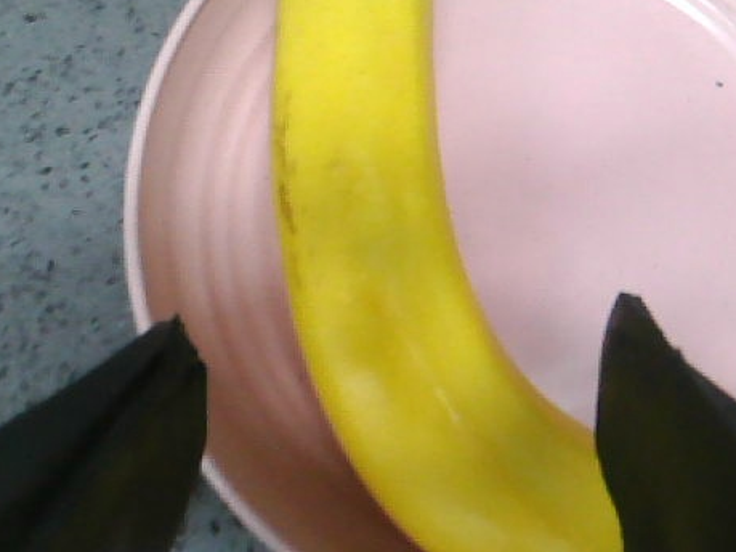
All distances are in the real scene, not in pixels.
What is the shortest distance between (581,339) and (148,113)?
4.64 inches

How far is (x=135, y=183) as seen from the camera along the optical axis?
6.99 inches

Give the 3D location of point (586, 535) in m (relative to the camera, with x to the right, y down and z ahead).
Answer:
(0.041, 0.049, 0.152)

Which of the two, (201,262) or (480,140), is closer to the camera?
(201,262)

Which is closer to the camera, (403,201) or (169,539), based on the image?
(169,539)

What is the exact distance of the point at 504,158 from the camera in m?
0.207

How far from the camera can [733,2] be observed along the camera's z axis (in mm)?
208

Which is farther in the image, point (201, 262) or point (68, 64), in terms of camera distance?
point (68, 64)

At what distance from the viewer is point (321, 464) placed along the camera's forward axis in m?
0.183

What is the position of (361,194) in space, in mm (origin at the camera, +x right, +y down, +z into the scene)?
(-1, -17, 166)

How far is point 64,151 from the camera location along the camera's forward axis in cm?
20.8

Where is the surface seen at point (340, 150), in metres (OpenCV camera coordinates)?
(-0.006, -0.027, 0.168)

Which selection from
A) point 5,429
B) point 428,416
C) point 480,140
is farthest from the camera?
point 480,140

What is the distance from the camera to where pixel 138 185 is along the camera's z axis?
0.583ft

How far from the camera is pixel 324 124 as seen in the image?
16.9 cm

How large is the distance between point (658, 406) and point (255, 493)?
0.095 m

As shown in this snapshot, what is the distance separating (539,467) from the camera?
15.5cm

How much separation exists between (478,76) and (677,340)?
0.286 ft

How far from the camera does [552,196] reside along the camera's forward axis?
206mm

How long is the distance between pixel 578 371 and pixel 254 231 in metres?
0.088

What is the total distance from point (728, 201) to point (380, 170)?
102 mm

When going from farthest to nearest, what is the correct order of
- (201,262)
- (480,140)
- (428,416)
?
(480,140), (201,262), (428,416)

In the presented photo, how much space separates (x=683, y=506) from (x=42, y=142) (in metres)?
0.178
